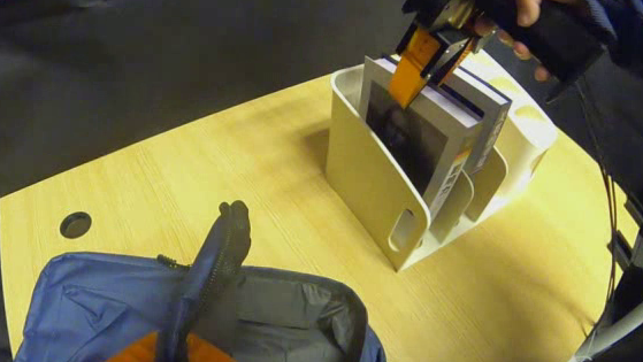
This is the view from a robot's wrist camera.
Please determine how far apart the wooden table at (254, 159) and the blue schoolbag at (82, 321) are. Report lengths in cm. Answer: I'd say 42.0 centimetres.
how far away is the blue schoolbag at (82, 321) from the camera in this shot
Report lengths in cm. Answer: Maybe 29.4 centimetres.
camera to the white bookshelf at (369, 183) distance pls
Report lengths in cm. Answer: I'd estimate 50.9 centimetres.
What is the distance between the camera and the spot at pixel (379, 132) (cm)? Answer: Roughly 50.0 centimetres from the viewpoint.
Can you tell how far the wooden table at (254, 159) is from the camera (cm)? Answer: The wooden table at (254, 159) sits about 63.6 centimetres away.
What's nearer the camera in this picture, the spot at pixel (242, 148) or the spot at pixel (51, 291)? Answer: Closer: the spot at pixel (51, 291)
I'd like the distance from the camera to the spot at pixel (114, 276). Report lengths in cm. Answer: Depth: 33.6 centimetres.
